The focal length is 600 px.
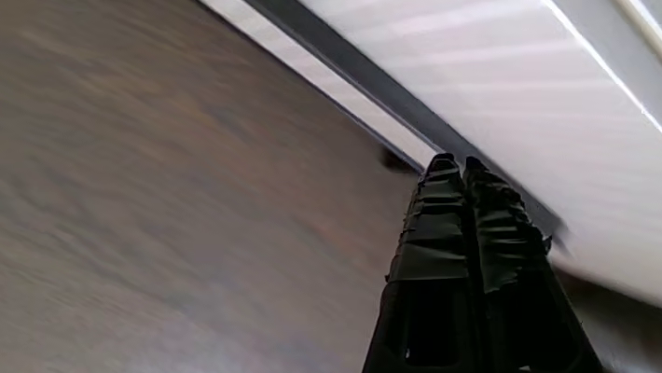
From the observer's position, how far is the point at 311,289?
2.090ft

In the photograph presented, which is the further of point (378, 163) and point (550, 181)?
point (378, 163)

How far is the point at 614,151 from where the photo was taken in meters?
0.252

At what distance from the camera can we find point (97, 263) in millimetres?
556

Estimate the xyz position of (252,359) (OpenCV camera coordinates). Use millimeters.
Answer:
(-79, 178, 623)

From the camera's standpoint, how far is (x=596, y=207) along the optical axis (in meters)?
0.333

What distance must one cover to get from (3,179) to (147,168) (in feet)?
0.359

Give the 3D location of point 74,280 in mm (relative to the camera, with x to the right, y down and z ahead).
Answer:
(-222, 83, 550)

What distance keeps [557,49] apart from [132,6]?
42.6 centimetres

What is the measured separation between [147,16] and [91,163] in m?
0.135

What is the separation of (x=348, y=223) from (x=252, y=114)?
0.499ft

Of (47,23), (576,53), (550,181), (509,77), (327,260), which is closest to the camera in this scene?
(576,53)

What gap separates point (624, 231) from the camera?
13.60 inches

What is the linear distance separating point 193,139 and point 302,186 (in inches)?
4.56

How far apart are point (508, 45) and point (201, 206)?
1.354 ft

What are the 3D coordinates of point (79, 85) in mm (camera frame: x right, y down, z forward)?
(-206, -83, 530)

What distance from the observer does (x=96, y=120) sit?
1.766 feet

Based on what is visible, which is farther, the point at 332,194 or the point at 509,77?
the point at 332,194

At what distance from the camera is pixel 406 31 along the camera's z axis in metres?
0.265

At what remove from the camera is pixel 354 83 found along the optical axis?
33.7cm

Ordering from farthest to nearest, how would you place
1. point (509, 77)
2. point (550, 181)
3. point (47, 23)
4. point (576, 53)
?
point (47, 23) → point (550, 181) → point (509, 77) → point (576, 53)

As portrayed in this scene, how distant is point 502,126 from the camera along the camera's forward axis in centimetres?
30.4

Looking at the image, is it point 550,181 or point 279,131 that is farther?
point 279,131
